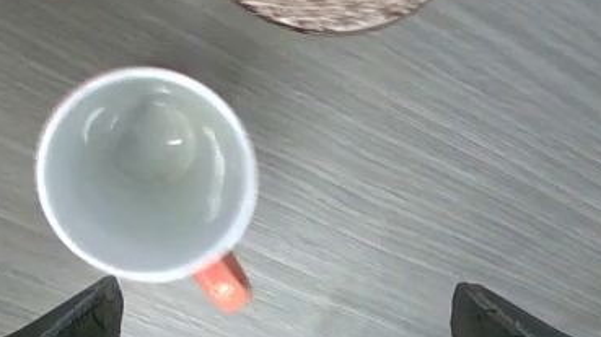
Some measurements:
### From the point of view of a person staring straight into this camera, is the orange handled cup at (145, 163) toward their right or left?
right

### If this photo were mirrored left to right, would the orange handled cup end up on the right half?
yes

